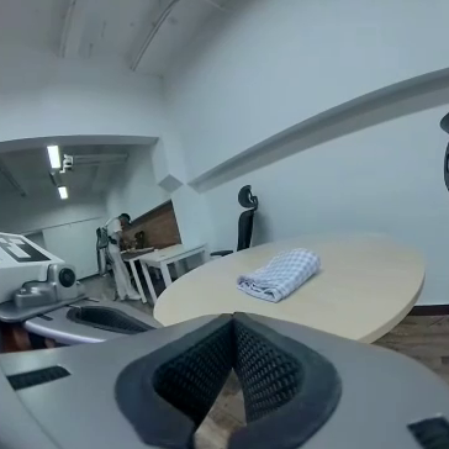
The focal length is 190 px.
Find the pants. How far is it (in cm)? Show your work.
Location: (279, 273)
Edges: (249, 294), (317, 256)
Span in pixels = √((317 − 249)² + (294 − 256)²) = 78 px
Physical span ≈ 23.4 cm
Distance = focal length × physical span ÷ span in pixels = 190 × 23.4 ÷ 78 = 57.0 cm
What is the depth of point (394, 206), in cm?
96.5
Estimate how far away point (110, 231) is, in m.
2.749
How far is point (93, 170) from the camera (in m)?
4.267
